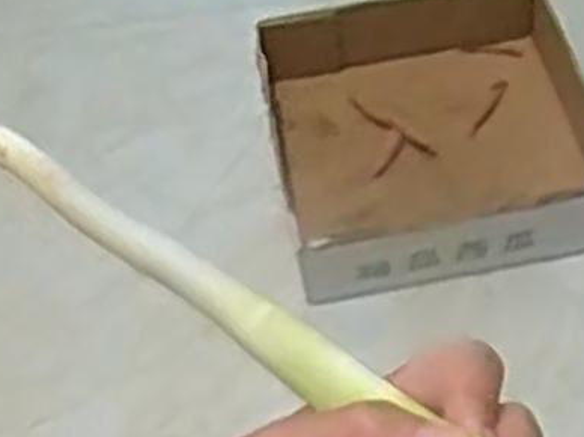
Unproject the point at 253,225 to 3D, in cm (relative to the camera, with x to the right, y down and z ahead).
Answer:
(-3.9, 0.7, 119.2)

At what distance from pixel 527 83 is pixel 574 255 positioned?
0.237m

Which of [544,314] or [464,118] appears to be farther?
[464,118]

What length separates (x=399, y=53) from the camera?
131.8 cm

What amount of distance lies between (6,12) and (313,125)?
21.52 inches

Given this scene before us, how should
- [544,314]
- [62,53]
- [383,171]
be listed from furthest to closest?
[62,53], [383,171], [544,314]

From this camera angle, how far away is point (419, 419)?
331mm

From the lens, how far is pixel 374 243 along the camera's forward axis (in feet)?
3.611

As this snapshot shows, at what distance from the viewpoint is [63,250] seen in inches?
47.94

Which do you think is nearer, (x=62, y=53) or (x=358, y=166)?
(x=358, y=166)

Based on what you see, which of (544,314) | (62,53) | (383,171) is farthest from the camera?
(62,53)

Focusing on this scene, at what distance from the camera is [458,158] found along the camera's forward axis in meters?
1.222

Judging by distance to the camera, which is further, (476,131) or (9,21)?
(9,21)

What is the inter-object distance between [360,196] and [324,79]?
0.572 ft

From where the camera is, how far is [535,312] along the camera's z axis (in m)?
1.089

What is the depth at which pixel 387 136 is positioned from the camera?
1247mm

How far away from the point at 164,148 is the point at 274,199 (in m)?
0.195

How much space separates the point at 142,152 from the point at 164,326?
28.0 cm

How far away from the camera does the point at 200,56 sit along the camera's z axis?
1.412 meters

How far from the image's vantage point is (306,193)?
1.246 m

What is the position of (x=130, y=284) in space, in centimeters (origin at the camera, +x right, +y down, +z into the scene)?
(-16.3, 6.6, 117.6)

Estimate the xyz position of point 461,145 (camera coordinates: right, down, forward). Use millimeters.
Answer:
(181, -78, 1232)

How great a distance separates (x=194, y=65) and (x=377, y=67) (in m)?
0.229
